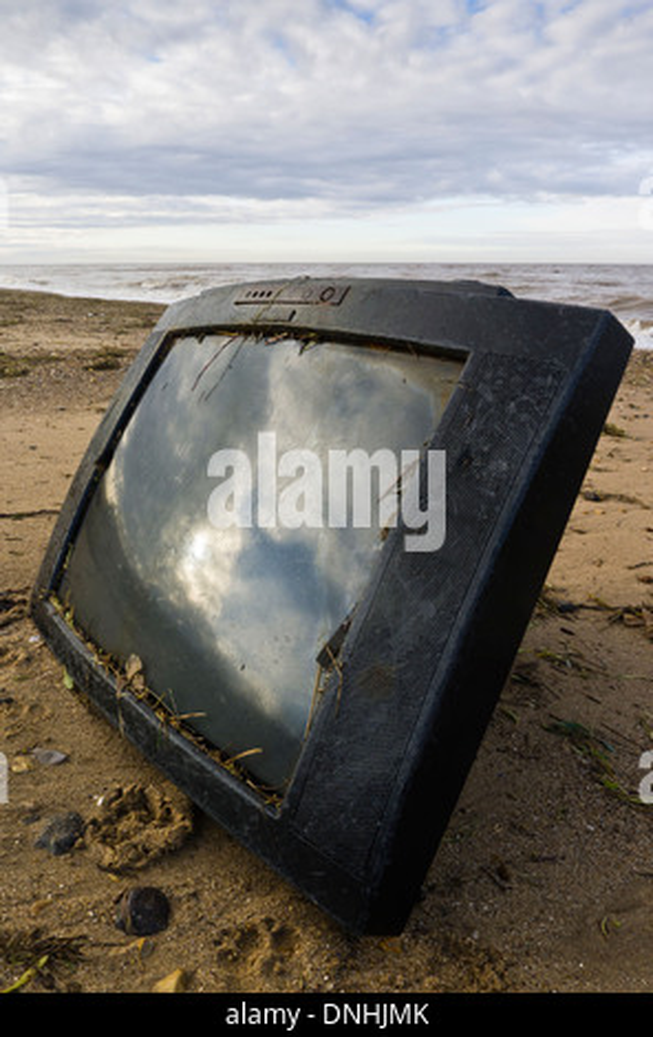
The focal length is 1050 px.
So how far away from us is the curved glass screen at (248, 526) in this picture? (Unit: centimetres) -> That's 88.3 cm.
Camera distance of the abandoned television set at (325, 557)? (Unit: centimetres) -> Close to 82.2 cm.
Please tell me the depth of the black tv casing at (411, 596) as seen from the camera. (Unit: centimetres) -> 75.4 cm from the camera.
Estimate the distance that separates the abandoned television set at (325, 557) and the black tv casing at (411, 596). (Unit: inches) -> Approximately 3.8 in.
